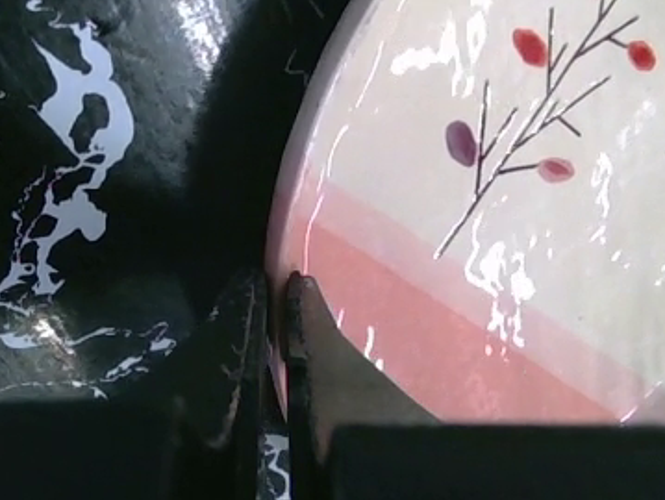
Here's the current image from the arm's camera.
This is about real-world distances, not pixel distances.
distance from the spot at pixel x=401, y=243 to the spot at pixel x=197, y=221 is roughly five centimetres
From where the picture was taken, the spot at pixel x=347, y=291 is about sixteen centimetres away.
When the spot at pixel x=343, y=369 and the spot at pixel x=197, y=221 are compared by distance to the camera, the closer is the spot at pixel x=343, y=369.
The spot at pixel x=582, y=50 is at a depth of seventeen centimetres.
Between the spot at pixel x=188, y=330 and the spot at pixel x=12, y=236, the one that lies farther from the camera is the spot at pixel x=188, y=330.
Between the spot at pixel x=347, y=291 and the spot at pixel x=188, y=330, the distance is four centimetres.
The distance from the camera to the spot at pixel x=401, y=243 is seventeen centimetres.
